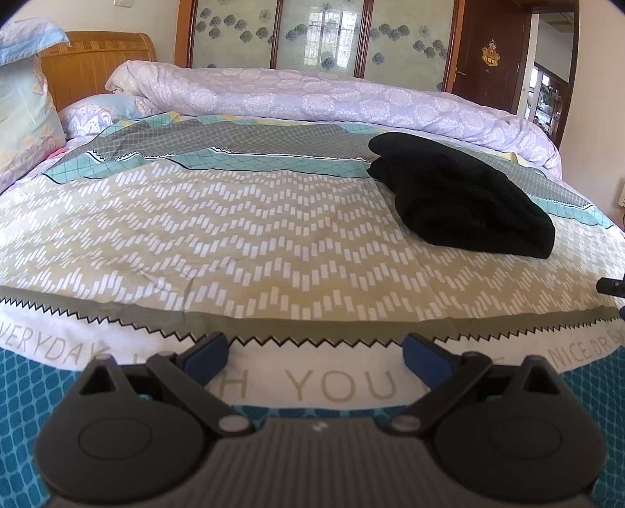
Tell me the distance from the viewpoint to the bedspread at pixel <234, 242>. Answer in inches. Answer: 8.9 inches.
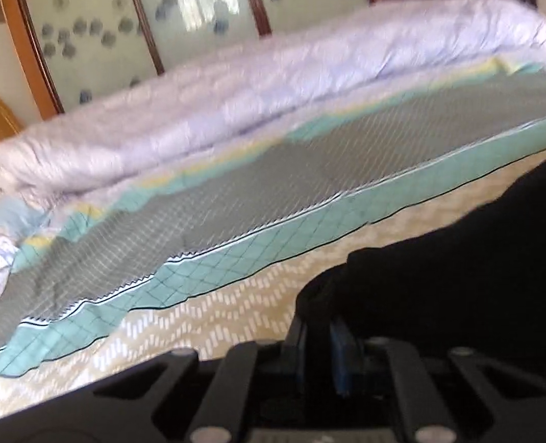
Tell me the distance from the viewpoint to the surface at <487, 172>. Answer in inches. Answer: 17.2 inches.
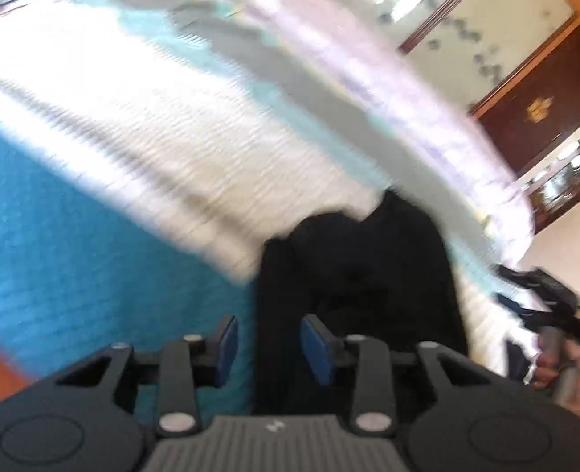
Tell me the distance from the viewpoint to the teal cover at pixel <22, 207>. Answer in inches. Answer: 7.1 inches.
